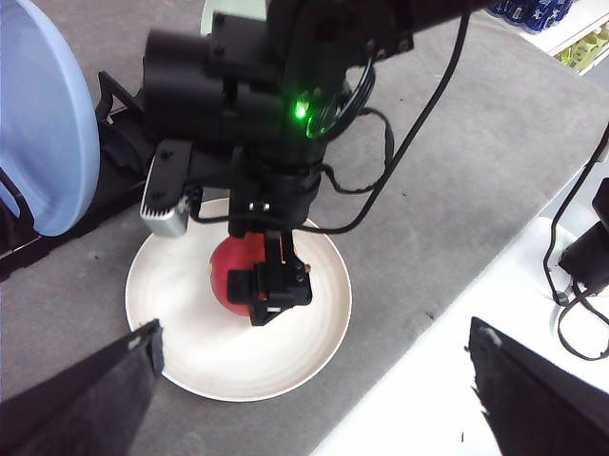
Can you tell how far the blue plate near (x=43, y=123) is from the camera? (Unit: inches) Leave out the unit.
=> 14.8
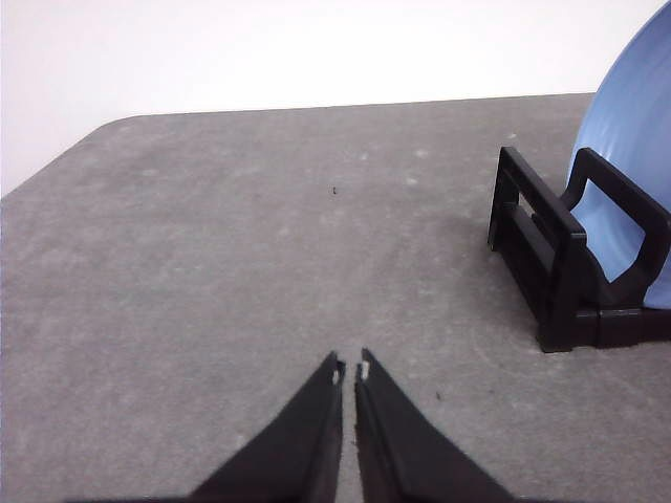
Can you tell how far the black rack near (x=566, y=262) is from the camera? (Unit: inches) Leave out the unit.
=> 9.7
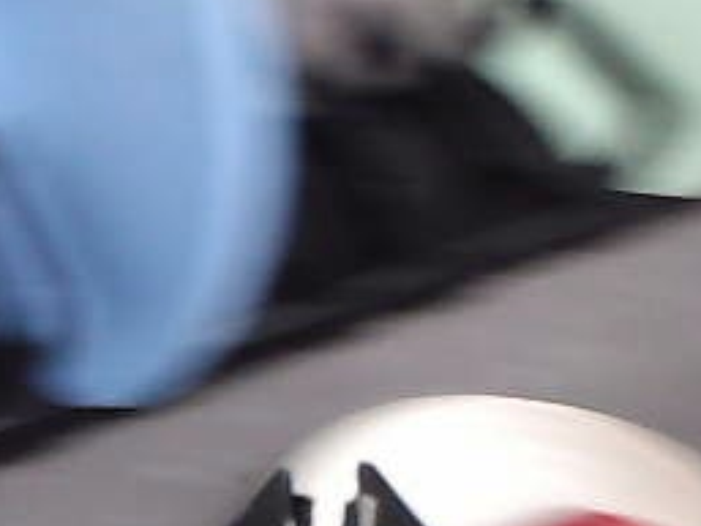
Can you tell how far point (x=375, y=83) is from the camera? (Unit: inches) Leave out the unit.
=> 23.6
